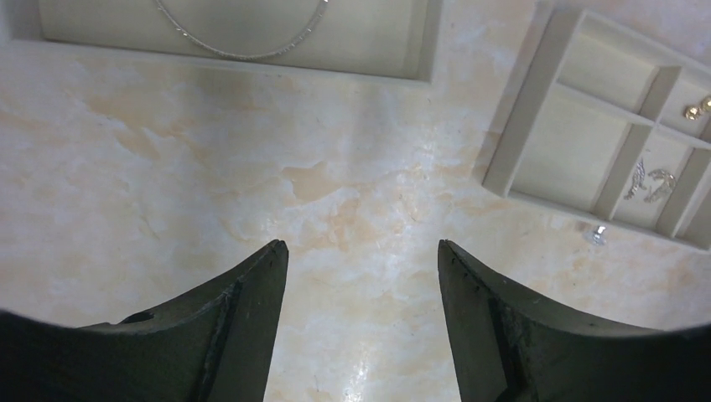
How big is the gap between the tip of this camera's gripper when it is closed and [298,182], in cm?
12.2

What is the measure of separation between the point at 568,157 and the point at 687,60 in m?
0.101

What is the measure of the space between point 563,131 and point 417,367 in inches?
9.58

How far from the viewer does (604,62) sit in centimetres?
27.3

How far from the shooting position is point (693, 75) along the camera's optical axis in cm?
28.2

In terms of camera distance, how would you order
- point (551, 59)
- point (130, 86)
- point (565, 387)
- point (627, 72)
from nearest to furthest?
point (565, 387), point (130, 86), point (551, 59), point (627, 72)

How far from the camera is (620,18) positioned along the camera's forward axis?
265 mm

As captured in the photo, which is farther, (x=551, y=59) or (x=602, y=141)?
(x=602, y=141)

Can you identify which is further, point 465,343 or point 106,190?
point 106,190

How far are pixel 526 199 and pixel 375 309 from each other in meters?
0.152

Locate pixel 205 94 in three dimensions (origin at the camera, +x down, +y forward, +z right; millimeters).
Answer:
(-68, 228, -98)

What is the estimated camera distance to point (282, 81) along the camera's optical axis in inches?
9.20

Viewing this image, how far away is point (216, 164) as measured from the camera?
0.243m

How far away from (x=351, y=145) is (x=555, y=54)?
0.152 metres

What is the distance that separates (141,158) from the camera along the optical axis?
9.15 inches

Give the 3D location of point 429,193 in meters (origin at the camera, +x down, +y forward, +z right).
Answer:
(-0.006, 0.281, 0.053)

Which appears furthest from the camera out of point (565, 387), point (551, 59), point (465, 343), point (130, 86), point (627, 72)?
point (627, 72)

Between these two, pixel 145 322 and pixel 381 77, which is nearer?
pixel 145 322

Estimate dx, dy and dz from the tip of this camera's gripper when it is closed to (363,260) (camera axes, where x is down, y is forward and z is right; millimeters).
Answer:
(28, 141, 2)

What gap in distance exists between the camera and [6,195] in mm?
224

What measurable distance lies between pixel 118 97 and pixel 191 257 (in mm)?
115

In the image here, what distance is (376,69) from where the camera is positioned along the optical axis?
241mm

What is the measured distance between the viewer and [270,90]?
0.234 metres

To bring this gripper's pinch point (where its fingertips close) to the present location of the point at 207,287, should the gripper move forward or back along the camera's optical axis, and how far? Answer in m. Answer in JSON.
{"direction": "back", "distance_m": 0.054}

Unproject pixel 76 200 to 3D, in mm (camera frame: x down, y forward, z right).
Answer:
(0, 233, -185)

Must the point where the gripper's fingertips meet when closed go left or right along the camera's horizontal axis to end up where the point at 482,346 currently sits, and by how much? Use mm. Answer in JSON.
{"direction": "right", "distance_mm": 31}
